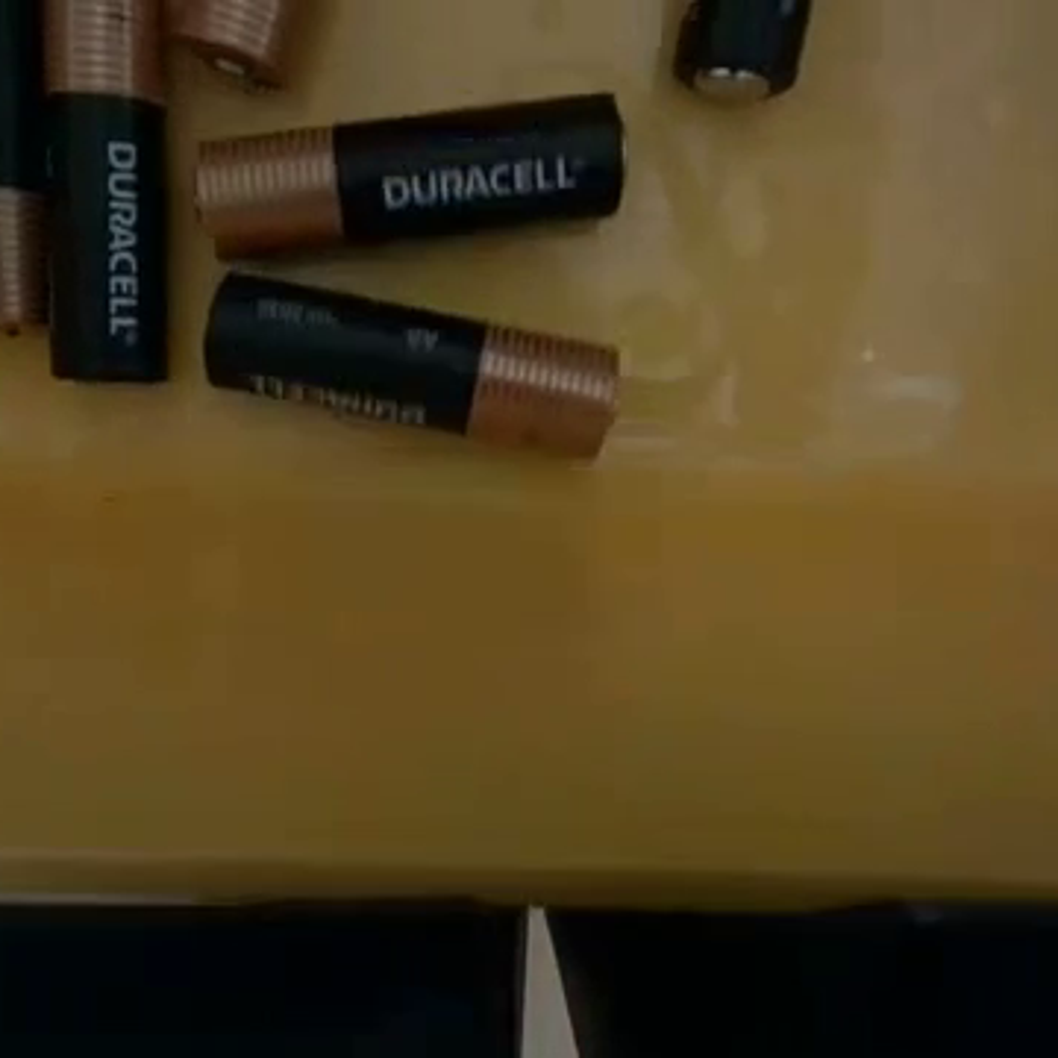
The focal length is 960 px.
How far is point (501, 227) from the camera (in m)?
0.113
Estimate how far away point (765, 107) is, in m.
0.117
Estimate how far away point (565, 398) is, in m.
0.111
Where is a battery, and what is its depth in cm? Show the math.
Pixel: (495, 166)
Endpoints: (199, 203), (625, 152)
Size in the image = sqrt((625 - 199)^2 + (203 - 152)^2) = 429 px
Real size: about 4.9 cm
Depth = focal length * real size / size in the image = 960 * 4.9 / 429 = 11.0 cm
